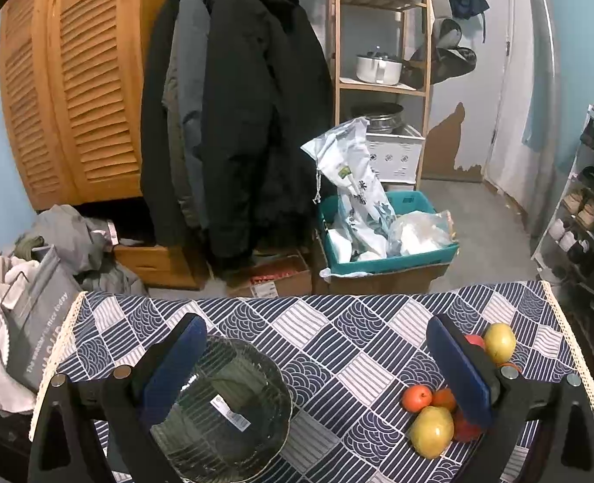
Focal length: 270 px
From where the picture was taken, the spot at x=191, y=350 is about 9.5 cm away.
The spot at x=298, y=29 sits 63.0 cm from the camera.
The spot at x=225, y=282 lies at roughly 99.5 cm from the camera.
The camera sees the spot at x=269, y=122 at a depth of 55.0 cm.
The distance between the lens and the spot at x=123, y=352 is 40.6 cm.
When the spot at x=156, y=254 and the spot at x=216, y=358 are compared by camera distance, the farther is the spot at x=156, y=254.
